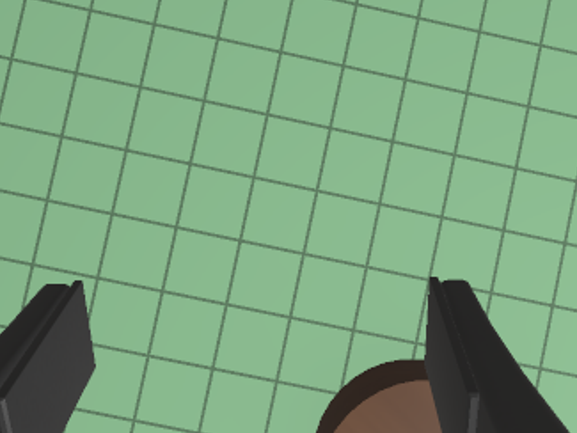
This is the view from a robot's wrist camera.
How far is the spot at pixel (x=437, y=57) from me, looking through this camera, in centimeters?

16.3 centimeters.

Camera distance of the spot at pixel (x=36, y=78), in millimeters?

163 millimeters.

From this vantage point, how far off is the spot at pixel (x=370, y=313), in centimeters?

16.4 centimeters.

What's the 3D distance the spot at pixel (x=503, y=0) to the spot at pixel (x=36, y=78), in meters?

0.117 meters.

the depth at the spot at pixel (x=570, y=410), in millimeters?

164 millimeters.

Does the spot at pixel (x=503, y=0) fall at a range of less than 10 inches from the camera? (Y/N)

Y.

